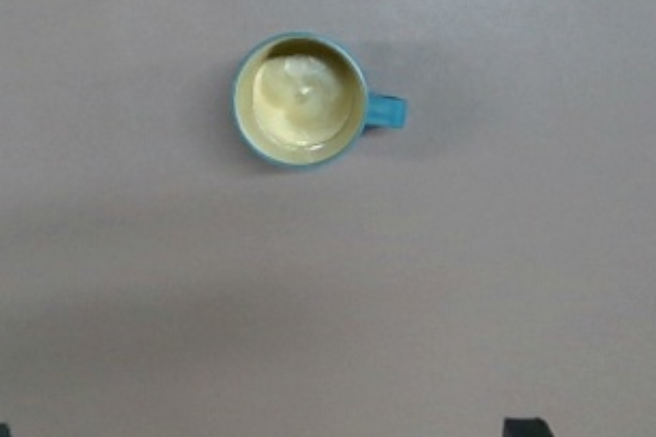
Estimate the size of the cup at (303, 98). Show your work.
True size ≈ 9.2 cm
Endpoints: (236, 130), (362, 70)
Size in pixels = sqrt((362 - 236)^2 + (130 - 70)^2) = 140 px
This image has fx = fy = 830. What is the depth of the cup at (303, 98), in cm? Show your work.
Distance = focal length * true size / size in pixels = 830 * 9.2 / 140 = 54.5 cm
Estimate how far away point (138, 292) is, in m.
0.61
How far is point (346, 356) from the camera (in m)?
0.61
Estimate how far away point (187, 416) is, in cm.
61.4
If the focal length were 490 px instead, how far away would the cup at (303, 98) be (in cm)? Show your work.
Distance = focal length * true size / size in pixels = 490 * 9.2 / 140 = 32.2 cm
